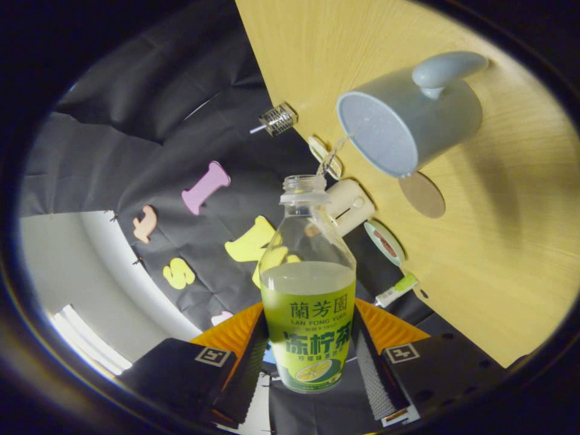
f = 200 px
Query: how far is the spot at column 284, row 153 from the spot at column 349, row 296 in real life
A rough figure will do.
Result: 76 cm
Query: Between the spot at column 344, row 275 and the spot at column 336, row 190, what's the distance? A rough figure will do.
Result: Around 42 cm.
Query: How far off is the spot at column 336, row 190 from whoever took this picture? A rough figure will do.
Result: The depth is 50 cm.
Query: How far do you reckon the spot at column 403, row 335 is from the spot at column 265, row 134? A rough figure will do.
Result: I get 86 cm.
